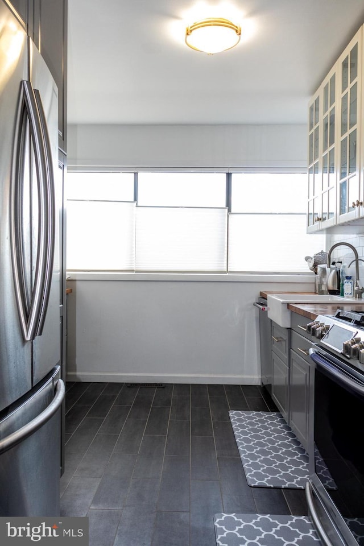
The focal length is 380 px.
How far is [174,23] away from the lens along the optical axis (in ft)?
7.36

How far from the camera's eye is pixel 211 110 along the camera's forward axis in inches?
137

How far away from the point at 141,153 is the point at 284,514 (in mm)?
3287

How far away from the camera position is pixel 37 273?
119 cm

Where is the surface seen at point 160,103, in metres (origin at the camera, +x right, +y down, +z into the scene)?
(-0.19, -1.50, 3.35)

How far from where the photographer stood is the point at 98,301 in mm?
3879

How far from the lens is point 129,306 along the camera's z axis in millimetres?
3879

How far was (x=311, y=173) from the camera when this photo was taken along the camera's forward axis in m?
3.14

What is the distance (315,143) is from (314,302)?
131 centimetres

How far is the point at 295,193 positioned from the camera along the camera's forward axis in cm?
389

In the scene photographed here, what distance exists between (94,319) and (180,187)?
1.62 meters

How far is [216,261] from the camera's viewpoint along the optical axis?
3906mm

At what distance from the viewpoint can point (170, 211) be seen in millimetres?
3898

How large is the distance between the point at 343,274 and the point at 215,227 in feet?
4.41

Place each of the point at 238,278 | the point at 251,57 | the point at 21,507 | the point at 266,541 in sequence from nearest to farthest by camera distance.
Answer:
1. the point at 21,507
2. the point at 266,541
3. the point at 251,57
4. the point at 238,278

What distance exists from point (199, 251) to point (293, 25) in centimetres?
213

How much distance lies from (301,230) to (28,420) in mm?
3295

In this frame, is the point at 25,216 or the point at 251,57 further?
the point at 251,57

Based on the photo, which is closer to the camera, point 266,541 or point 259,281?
point 266,541

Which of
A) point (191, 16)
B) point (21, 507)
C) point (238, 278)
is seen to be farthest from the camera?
point (238, 278)

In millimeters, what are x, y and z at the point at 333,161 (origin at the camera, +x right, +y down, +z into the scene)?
(1040, -766, 2613)

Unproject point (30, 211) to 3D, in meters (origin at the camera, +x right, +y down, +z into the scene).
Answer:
(-0.46, -0.19, 1.16)

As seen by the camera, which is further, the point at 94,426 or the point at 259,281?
the point at 259,281
